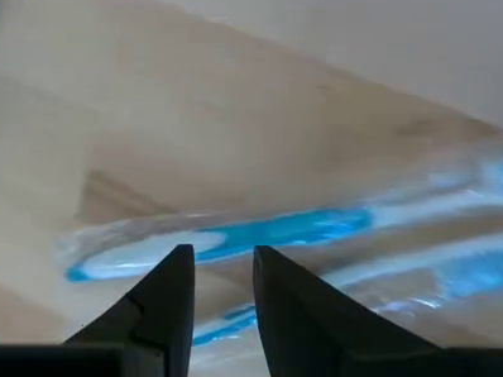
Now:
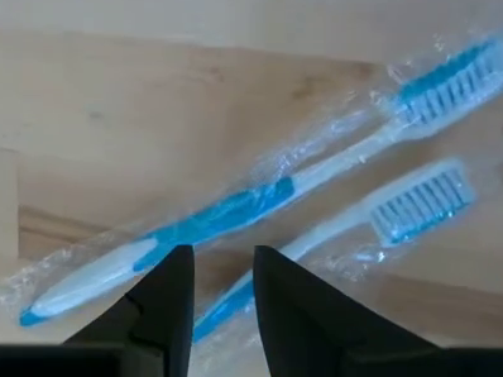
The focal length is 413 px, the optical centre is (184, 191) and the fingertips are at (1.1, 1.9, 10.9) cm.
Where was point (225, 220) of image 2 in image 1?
[297, 233]
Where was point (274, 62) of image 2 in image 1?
[394, 98]
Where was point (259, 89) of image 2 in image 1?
[370, 119]
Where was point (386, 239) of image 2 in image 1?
[444, 290]
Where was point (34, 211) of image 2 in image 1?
[106, 178]
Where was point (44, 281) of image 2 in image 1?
[99, 245]
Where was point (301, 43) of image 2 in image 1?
[428, 87]
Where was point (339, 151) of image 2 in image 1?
[428, 197]
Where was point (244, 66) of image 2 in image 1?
[358, 93]
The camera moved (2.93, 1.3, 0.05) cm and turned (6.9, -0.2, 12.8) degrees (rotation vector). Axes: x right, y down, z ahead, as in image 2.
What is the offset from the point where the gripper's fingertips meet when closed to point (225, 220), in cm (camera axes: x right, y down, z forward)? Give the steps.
In image 1: (297, 233)
Lens distortion: small
Without the rotation = (297, 233) rotated by (-6.9, 0.2, -12.8) degrees = (313, 257)
Shift in x = 313 - 225 = 88 px
Pixels from centre = 313 - 184 = 129 px
Depth = (focal length × move right - pixels from centre × move ahead) / shift = (413 × 2.93 - 129 × 0.05) / 88 = (1210.09 - 6.45) / 88 = 1203.64 / 88 = 13.7 cm
Right of the camera = (x - centre x) × depth / focal length = (225 - 184) × 13.7 / 413 = 1.4 cm
Down from the camera = (y - centre y) × depth / focal length = (220 - 191) × 13.7 / 413 = 1.0 cm
From the fingertips = (right, down, depth) - fingertips = (1.4, 1.0, 13.7) - (1.1, 1.9, 10.9) = (0.3, -0.9, 2.8) cm
Between the fingers? no
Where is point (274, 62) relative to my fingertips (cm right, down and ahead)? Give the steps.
In image 1: (394, 98)
Lens distortion: small
Without the rotation = (394, 98) rotated by (-6.9, 0.2, -12.8) degrees = (371, 106)
Shift in x = 371 - 274 = 97 px
Pixels from centre = 371 - 184 = 187 px
Depth = (focal length × move right - pixels from centre × move ahead) / shift = (413 × 2.93 - 187 × 0.05) / 97 = (1210.09 - 9.35) / 97 = 1200.74 / 97 = 12.4 cm
Right of the camera = (x - centre x) × depth / focal length = (274 - 184) × 12.4 / 413 = 2.7 cm
Down from the camera = (y - centre y) × depth / focal length = (62 - 191) × 12.4 / 413 = -3.9 cm
From the fingertips = (right, down, depth) - fingertips = (2.7, -3.9, 12.4) - (1.1, 1.9, 10.9) = (1.6, -5.8, 1.5) cm
Between the fingers? no
